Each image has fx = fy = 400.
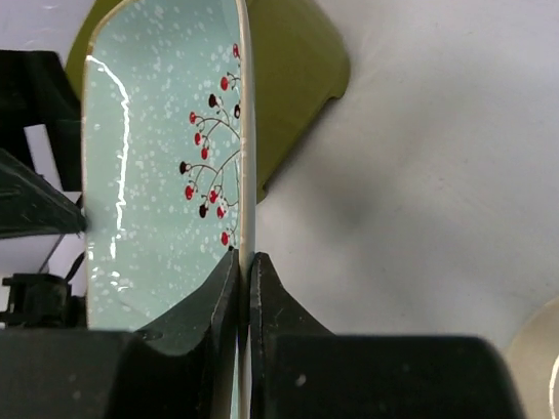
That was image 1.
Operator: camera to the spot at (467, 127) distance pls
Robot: 0.332 meters
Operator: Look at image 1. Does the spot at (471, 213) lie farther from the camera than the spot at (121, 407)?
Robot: yes
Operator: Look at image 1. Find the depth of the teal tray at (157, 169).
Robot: 0.196 meters
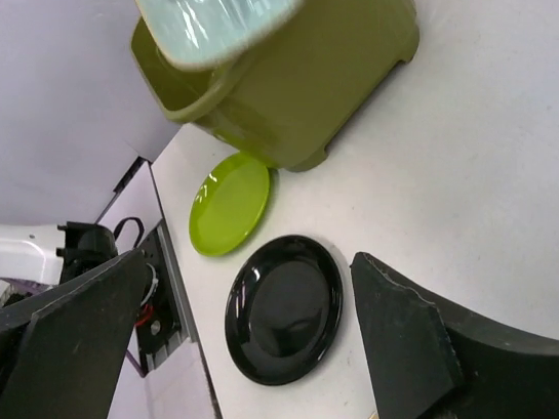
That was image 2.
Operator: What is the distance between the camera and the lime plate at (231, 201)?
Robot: 0.546 meters
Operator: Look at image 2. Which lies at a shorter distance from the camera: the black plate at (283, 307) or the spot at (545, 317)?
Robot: the spot at (545, 317)
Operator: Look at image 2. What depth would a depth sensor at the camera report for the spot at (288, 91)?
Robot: 0.380 meters
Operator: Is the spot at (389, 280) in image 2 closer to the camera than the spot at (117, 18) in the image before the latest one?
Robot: yes
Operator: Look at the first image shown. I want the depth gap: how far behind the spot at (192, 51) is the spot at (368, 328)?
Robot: 0.150 meters
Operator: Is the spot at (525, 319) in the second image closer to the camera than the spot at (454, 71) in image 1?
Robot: yes
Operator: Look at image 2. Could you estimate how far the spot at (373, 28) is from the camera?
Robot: 0.383 meters
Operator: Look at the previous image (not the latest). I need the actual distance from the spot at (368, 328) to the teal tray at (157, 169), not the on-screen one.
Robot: 0.224 meters
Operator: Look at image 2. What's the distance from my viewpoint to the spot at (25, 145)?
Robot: 0.708 meters
